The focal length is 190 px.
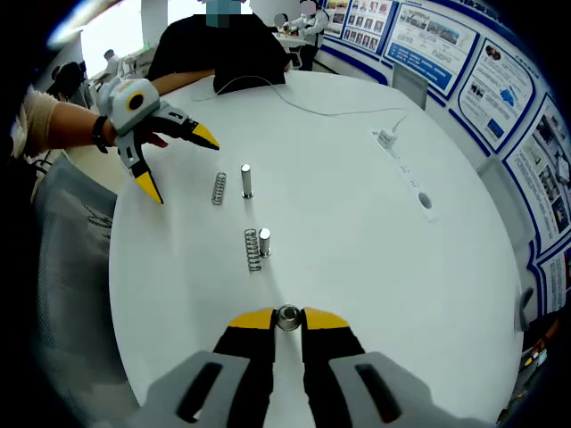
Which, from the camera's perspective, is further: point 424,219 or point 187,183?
point 424,219

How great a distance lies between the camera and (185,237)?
0.23 metres

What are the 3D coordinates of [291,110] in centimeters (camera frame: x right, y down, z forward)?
(0.6, -27.1, 41.0)

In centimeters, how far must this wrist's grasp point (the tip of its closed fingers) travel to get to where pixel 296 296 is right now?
9.2

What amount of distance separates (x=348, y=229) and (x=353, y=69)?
11.003ft

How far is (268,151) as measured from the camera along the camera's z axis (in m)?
0.32

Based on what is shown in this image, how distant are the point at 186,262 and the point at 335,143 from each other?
1.146 ft

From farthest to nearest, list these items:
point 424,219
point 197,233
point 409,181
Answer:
point 409,181
point 424,219
point 197,233

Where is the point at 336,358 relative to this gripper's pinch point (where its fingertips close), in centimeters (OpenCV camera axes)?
(1.4, -1.0, -7.1)

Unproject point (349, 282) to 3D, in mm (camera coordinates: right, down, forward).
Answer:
(79, 82, 228)

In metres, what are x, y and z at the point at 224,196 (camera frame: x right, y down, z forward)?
(-0.096, -0.034, 0.267)

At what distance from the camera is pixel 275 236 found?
0.25 m

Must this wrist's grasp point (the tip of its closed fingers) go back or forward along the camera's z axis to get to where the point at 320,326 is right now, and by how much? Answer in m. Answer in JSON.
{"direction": "back", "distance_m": 0.046}

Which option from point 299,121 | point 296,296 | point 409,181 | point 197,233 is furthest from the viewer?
point 299,121

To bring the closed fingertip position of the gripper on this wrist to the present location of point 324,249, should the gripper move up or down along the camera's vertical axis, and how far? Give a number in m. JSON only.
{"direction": "up", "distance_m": 0.022}

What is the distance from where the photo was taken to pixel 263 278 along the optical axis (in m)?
0.22

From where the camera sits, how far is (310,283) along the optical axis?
0.729 ft

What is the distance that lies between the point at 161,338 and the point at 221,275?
124mm

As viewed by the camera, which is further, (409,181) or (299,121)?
(299,121)

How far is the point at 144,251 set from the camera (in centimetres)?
20.8

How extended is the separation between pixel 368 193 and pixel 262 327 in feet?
0.95

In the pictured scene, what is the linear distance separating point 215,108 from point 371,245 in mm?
462

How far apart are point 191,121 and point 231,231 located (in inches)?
6.65

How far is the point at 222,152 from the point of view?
31.1 cm

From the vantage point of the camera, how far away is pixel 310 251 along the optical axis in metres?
0.24

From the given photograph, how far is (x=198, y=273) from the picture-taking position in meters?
0.21

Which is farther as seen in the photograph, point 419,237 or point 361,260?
point 419,237
